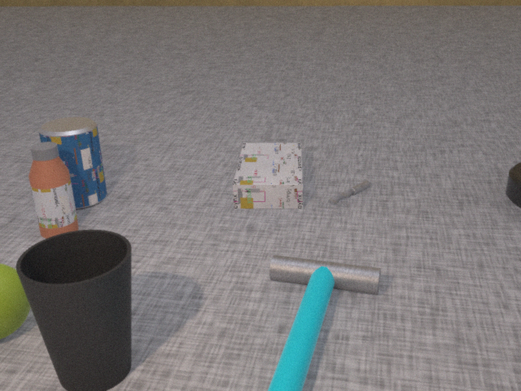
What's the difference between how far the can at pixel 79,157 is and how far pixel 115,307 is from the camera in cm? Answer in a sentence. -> Subtracting the depth of pixel 115,307 from that of the can at pixel 79,157 gives 30.9cm.
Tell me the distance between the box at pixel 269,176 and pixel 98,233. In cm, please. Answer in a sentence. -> A straight line from the box at pixel 269,176 to pixel 98,233 would be 33.4cm long.
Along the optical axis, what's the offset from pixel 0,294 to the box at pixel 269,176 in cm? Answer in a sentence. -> The camera's distance to the box at pixel 269,176 is greater than its distance to pixel 0,294 by 27.4cm.
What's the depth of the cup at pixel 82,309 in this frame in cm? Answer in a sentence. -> The camera's distance to the cup at pixel 82,309 comes out to 41.3cm.
